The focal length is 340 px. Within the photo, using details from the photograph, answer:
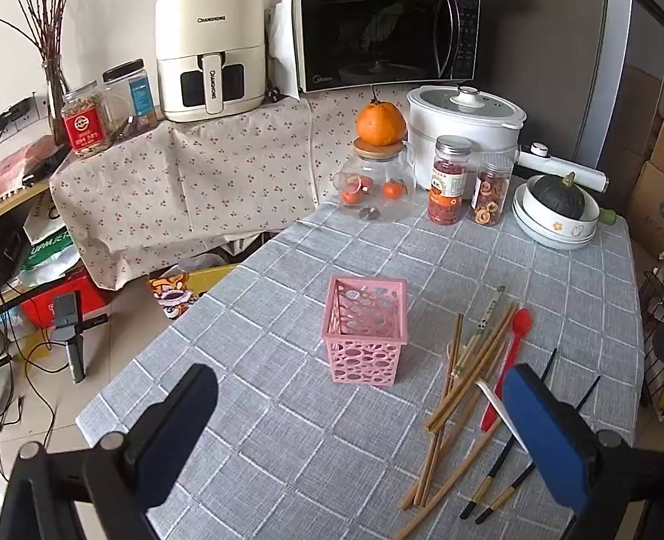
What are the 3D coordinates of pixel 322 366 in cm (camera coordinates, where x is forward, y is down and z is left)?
(38.5, 11.2, 1.2)

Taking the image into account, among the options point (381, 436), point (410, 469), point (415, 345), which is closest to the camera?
point (410, 469)

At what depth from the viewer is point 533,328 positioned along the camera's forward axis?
1.311 ft

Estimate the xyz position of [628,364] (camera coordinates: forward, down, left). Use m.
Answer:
(0.328, 0.135, -0.414)

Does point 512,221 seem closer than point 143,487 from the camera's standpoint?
No

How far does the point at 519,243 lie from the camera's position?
523 mm

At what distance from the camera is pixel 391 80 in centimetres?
67.1

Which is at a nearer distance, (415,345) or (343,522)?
(343,522)

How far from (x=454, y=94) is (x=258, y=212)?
1.618ft

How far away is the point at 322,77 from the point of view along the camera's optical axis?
1.970 ft

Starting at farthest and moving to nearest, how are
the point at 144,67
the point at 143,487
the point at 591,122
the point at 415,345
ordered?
the point at 591,122, the point at 144,67, the point at 415,345, the point at 143,487

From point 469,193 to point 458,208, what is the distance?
0.045 m

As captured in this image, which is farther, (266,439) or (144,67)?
(144,67)

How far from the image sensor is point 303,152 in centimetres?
74.1

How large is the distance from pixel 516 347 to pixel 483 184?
28.8 cm

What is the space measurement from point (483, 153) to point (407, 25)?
0.349 meters

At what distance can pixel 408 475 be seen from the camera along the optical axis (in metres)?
0.286

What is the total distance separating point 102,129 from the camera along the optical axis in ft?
1.752

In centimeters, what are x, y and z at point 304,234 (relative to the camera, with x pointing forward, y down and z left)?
(56.4, -5.8, 4.5)

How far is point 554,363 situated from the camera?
35.6cm

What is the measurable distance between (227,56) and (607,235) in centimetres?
84.1

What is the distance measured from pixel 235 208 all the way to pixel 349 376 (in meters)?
0.503

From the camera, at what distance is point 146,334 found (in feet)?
2.441
